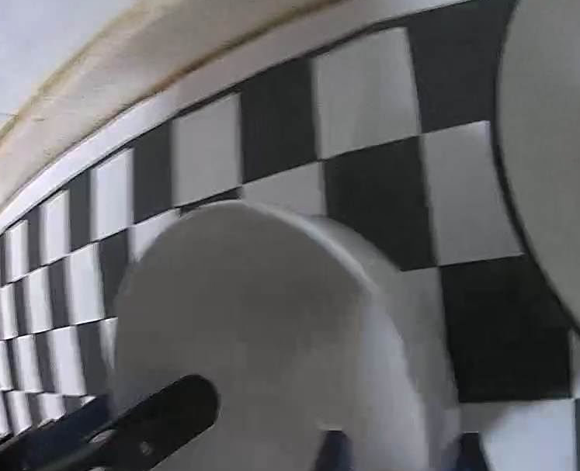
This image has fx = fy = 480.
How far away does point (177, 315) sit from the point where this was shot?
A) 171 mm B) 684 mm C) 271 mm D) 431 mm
A
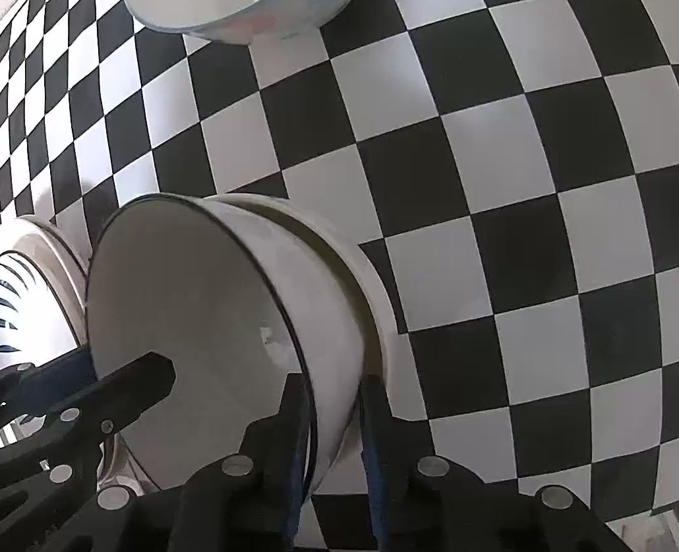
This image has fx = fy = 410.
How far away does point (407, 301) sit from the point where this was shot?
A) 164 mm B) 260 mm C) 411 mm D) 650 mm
A
